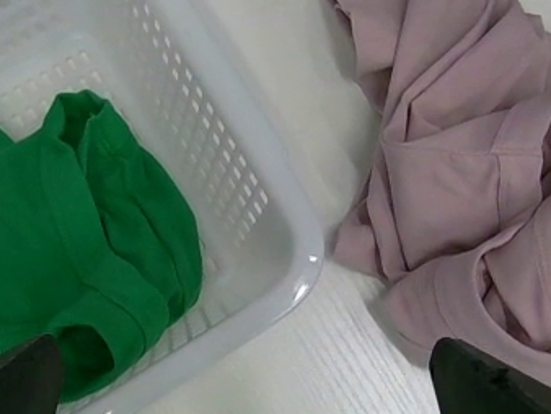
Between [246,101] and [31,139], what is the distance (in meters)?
0.146

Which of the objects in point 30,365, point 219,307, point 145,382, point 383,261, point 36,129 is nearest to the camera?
point 30,365

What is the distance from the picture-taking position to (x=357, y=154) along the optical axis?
410 millimetres

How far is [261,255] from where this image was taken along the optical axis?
0.338 m

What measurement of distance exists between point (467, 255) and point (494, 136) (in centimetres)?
7.0

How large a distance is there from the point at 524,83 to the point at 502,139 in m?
0.052

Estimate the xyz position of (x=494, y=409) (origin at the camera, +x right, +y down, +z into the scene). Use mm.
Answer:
(39, 36, 111)

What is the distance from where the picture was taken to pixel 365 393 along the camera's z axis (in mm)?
374

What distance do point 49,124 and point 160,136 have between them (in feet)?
0.215

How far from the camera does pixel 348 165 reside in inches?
16.07

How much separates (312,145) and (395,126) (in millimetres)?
59

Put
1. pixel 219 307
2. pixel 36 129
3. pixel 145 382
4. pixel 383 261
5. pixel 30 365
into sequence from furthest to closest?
1. pixel 36 129
2. pixel 383 261
3. pixel 219 307
4. pixel 145 382
5. pixel 30 365

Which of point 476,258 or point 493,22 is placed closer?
point 476,258

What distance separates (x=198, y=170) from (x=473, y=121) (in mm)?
162

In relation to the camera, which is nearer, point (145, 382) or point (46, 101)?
point (145, 382)

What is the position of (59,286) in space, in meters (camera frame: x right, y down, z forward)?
(-0.111, 0.041, 0.321)

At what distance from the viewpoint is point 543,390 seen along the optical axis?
0.352 ft

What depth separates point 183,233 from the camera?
0.368 metres

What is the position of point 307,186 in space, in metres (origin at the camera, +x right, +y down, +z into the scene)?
(0.020, -0.012, 0.404)

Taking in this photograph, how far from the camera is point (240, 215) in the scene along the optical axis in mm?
344

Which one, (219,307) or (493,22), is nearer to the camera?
(219,307)

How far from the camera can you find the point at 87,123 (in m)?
0.378

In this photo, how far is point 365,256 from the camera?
381 millimetres
